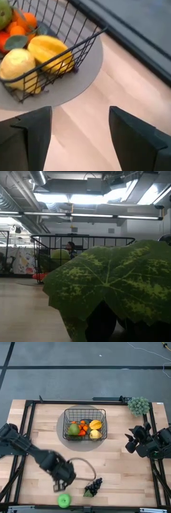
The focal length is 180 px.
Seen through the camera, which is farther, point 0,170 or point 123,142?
point 123,142

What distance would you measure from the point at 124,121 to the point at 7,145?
0.182 feet

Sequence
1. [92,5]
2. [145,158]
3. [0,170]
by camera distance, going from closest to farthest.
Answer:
[0,170]
[145,158]
[92,5]

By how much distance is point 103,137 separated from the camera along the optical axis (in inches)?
13.03

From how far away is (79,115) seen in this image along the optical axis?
344 mm

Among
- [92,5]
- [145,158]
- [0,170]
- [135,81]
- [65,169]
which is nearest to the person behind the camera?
[0,170]

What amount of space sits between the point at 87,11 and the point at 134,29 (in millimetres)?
1391

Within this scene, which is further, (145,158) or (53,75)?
(53,75)

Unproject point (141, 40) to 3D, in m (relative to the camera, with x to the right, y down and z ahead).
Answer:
(0.516, -0.423, 1.720)

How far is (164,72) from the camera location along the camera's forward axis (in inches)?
17.15

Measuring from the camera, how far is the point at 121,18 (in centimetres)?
182.1

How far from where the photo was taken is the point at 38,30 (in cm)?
37.5

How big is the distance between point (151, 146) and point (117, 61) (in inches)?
15.18

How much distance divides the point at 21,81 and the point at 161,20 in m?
1.996

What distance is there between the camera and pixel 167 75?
43.3cm

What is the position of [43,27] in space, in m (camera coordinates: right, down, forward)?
(-0.096, -0.133, 0.394)

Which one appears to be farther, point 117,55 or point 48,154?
point 117,55

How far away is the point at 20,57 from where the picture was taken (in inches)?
11.65

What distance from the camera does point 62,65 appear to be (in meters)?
0.314

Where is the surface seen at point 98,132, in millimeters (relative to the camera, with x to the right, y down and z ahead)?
(22, 87, 334)

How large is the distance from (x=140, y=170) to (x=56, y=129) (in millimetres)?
260

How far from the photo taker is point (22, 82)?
11.82 inches

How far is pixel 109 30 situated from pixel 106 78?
5.88 inches
